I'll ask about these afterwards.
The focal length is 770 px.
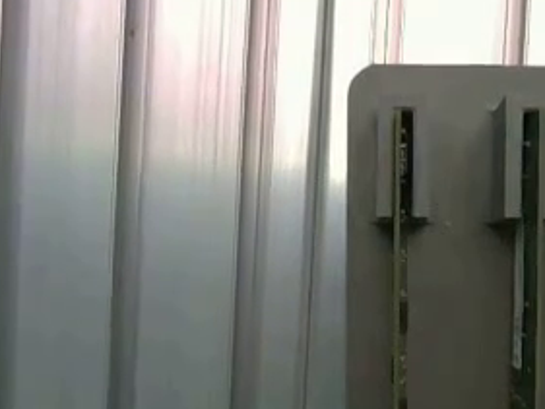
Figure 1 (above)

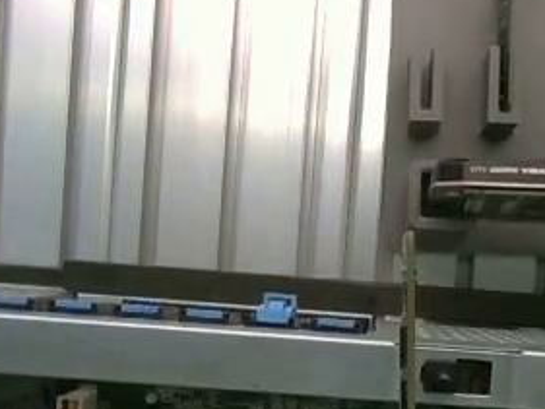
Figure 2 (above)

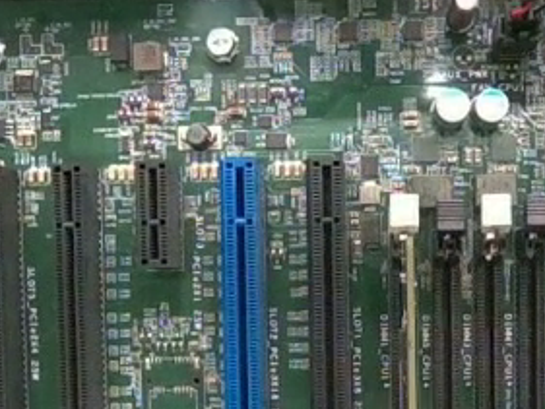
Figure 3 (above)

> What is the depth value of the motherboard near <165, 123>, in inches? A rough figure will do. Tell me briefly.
It's 8 inches away.
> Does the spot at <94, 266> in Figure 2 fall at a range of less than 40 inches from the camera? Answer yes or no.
Yes
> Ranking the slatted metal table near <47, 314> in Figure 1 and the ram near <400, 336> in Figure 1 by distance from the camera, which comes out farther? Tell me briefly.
Farther: the slatted metal table
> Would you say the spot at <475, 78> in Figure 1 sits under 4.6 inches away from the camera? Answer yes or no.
No
